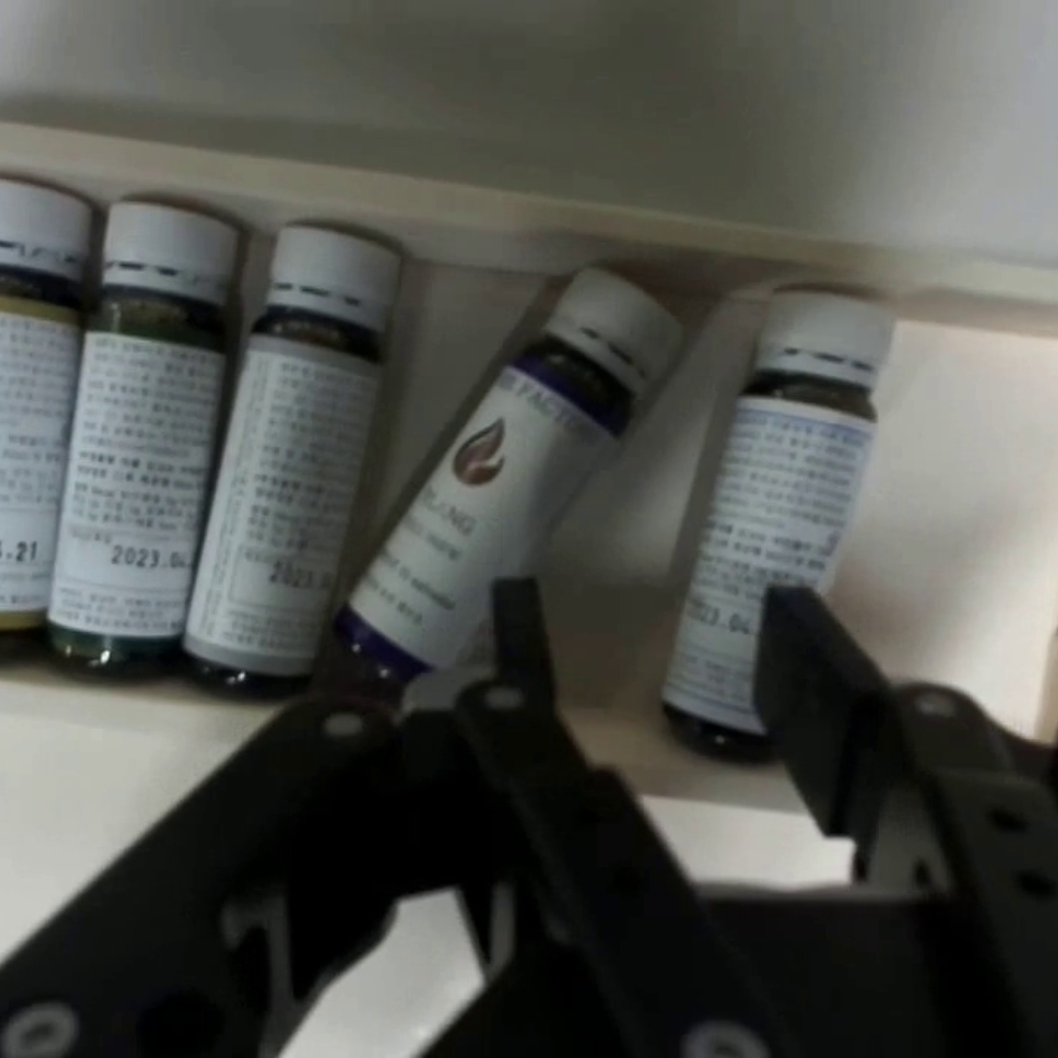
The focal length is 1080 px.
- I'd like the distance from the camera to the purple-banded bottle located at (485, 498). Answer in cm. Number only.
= 17.8
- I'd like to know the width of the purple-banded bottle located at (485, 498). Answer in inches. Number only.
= 0.9
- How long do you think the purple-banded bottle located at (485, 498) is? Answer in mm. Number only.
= 78
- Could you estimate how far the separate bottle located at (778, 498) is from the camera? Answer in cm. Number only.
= 17.7
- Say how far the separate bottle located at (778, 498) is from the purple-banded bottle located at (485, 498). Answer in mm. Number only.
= 48
